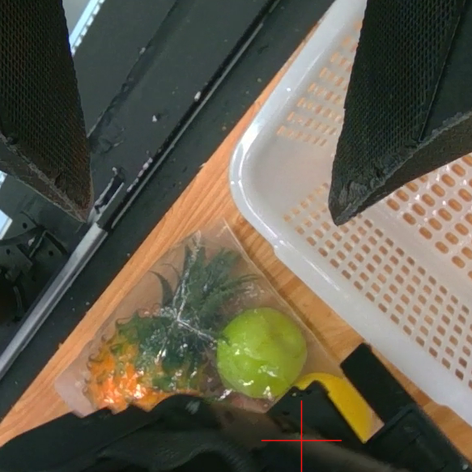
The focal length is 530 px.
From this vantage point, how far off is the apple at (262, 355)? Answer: around 40.6 centimetres
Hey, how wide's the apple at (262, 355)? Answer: around 6.9 centimetres
